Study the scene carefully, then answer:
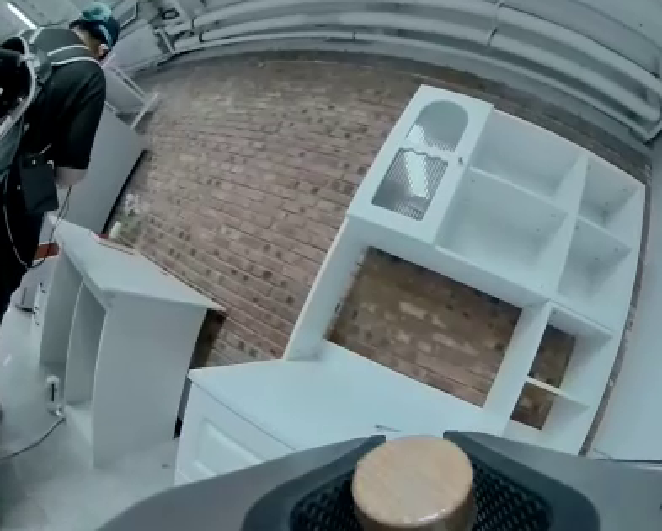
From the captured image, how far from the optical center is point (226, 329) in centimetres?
127.0

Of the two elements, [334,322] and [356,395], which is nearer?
[356,395]

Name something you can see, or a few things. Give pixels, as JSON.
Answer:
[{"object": "round wooden cap", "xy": [413, 494]}]

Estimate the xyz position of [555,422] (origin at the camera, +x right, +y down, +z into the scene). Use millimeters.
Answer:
(763, 539, 547)

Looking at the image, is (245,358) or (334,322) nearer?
(334,322)

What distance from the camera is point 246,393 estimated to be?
47.5 centimetres

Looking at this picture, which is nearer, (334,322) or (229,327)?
(334,322)

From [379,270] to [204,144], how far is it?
149.8 cm

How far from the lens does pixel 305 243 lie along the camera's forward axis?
1236 mm

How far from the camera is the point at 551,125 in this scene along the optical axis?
3.279ft

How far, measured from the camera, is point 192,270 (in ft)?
4.73

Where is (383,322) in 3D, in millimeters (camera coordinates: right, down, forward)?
(210, 235, 1015)

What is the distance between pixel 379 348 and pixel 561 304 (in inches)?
27.63

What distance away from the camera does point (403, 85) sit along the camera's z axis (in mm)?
1336

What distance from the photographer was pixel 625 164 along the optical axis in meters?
0.80

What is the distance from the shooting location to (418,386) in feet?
2.72

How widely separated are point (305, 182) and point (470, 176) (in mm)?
811

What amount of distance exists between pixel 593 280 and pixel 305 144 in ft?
5.06
